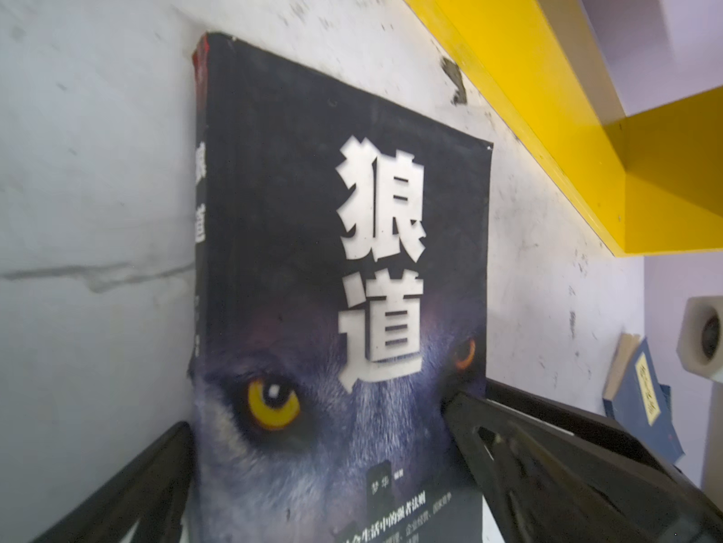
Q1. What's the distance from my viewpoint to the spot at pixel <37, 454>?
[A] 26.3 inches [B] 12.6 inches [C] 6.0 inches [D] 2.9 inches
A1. D

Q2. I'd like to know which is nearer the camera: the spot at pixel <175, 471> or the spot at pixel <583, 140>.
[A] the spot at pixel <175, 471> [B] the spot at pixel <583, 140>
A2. A

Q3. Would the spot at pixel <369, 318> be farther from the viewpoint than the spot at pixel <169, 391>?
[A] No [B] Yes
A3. B

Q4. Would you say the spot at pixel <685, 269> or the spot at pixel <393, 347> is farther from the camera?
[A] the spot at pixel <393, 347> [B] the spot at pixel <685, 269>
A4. B

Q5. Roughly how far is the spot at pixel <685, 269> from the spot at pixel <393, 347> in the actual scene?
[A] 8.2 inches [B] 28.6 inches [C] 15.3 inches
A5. B

